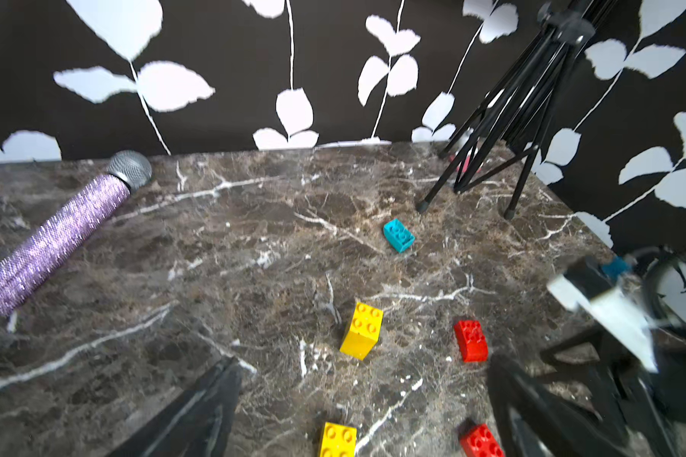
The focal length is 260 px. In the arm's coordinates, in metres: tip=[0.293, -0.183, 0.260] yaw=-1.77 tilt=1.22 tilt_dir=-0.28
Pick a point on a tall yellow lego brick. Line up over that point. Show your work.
Tall yellow lego brick: pixel (362, 337)
Spot straight below the gripper: (312, 435)
Error right in the image ≈ 0.040 m
Error up in the image ≈ 0.071 m
Image right, in the arm's axes = (cos(yaw), sin(yaw)) = (cos(-1.77), sin(-1.77)) = (-0.198, -0.980)
Image up, in the arm's axes = (-sin(yaw), cos(yaw)) = (0.980, -0.198)
Move = error right × image right + error up × image up = 0.040 × (-0.198, -0.980) + 0.071 × (0.980, -0.198) = (0.062, -0.053) m
Target = tip + move = (0.293, -0.183) + (0.062, -0.053) = (0.355, -0.236) m
Distance to move = √(0.062² + (-0.053)²) = 0.082 m
Lined up before moving (within 0.02 m)? 0.082 ≥ 0.02, so no
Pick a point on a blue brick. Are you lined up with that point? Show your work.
Blue brick: pixel (400, 237)
Spot straight below the gripper: (312, 435)
Error right in the image ≈ 0.117 m
Error up in the image ≈ 0.248 m
Image right, in the arm's axes = (cos(yaw), sin(yaw)) = (cos(-1.77), sin(-1.77)) = (-0.198, -0.980)
Image up, in the arm's axes = (-sin(yaw), cos(yaw)) = (0.980, -0.198)
Move = error right × image right + error up × image up = 0.117 × (-0.198, -0.980) + 0.248 × (0.980, -0.198) = (0.220, -0.164) m
Target = tip + move = (0.293, -0.183) + (0.220, -0.164) = (0.513, -0.347) m
Distance to move = √(0.220² + (-0.164)²) = 0.274 m
Lined up (within 0.02 m)? 0.274 ≥ 0.02, so no
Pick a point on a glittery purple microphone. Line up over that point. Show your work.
Glittery purple microphone: pixel (87, 218)
Spot straight below the gripper: (312, 435)
Error right in the image ≈ -0.317 m
Error up in the image ≈ 0.203 m
Image right, in the arm's axes = (cos(yaw), sin(yaw)) = (cos(-1.77), sin(-1.77)) = (-0.198, -0.980)
Image up, in the arm's axes = (-sin(yaw), cos(yaw)) = (0.980, -0.198)
Move = error right × image right + error up × image up = -0.317 × (-0.198, -0.980) + 0.203 × (0.980, -0.198) = (0.262, 0.270) m
Target = tip + move = (0.293, -0.183) + (0.262, 0.270) = (0.555, 0.087) m
Distance to move = √(0.262² + 0.270²) = 0.376 m
Lined up before moving (within 0.02 m)? 0.376 ≥ 0.02, so no
